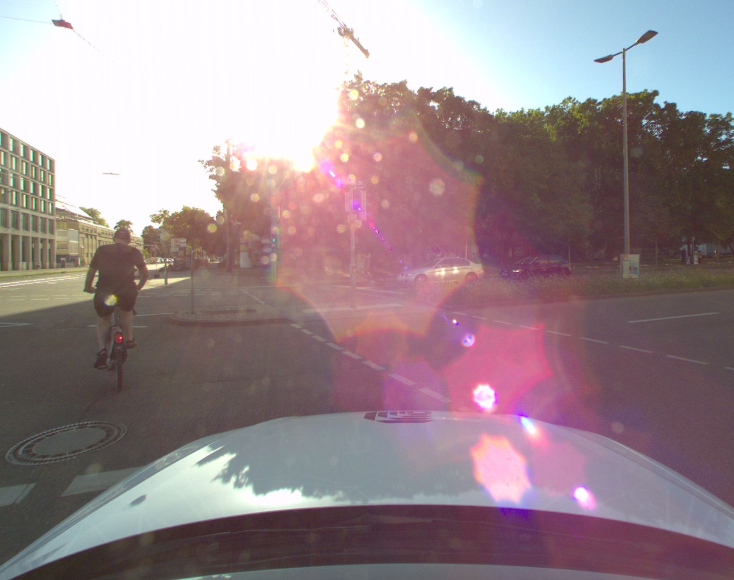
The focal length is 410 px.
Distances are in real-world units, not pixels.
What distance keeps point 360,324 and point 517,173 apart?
96.3 feet

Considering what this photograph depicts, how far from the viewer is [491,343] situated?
22.6ft

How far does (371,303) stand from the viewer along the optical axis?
11926 mm

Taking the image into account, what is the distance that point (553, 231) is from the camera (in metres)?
32.9

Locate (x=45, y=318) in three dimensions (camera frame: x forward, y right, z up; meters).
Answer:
(10.76, -7.86, -0.65)

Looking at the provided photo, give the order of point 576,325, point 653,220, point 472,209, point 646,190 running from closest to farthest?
point 576,325 < point 472,209 < point 653,220 < point 646,190

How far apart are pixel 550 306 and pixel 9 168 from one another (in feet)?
301

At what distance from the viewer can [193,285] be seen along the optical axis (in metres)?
10.1

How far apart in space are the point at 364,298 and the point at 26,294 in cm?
1642

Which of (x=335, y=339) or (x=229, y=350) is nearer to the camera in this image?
(x=229, y=350)

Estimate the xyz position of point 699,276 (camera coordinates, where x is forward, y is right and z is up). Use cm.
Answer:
(1402, 1194, 48)

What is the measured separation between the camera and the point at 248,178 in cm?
3419

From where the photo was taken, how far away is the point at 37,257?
270 ft

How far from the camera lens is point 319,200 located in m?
27.9

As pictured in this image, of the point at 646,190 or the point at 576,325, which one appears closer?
the point at 576,325

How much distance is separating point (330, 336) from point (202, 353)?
214 cm

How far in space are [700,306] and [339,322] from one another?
932cm

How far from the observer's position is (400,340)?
727cm

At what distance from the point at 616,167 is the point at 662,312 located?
40.2 m

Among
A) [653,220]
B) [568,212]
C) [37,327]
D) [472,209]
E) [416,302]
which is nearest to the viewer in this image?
[37,327]

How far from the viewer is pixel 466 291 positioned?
11262 millimetres

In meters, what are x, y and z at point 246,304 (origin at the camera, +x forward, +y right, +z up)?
(13.13, -3.69, -0.42)

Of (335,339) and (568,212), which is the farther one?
(568,212)
